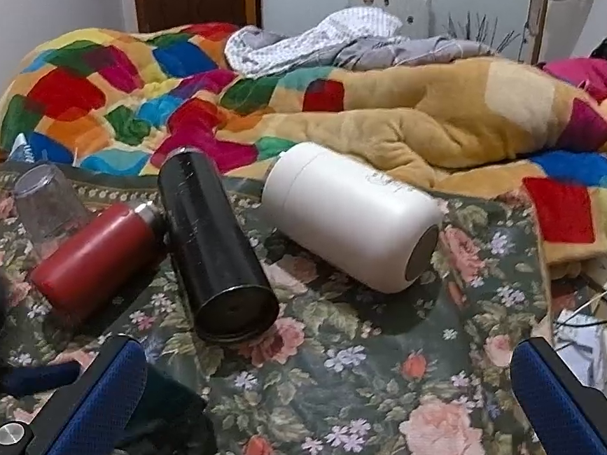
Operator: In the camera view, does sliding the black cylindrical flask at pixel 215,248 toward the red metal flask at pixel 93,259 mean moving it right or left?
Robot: left
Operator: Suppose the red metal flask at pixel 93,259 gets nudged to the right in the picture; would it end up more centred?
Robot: yes
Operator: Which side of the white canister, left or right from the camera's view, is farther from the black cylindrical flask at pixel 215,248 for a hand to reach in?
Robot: right
